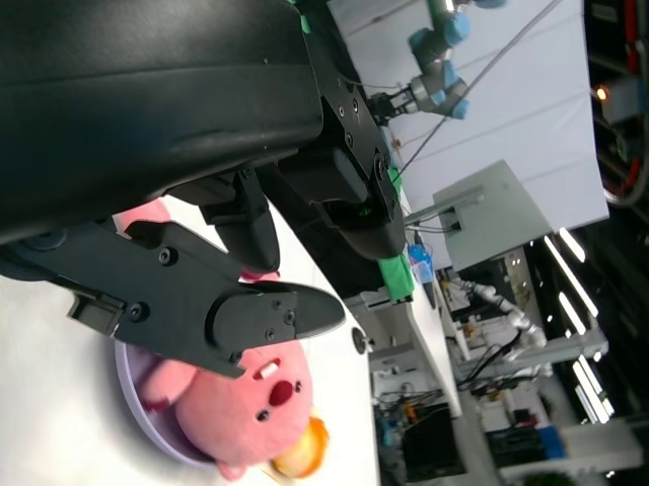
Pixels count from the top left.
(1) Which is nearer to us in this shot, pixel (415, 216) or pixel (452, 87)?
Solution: pixel (452, 87)
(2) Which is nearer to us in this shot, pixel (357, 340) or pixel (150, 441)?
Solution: pixel (150, 441)
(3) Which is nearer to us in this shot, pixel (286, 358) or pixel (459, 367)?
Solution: pixel (286, 358)
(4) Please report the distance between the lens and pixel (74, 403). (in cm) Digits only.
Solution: 26.7
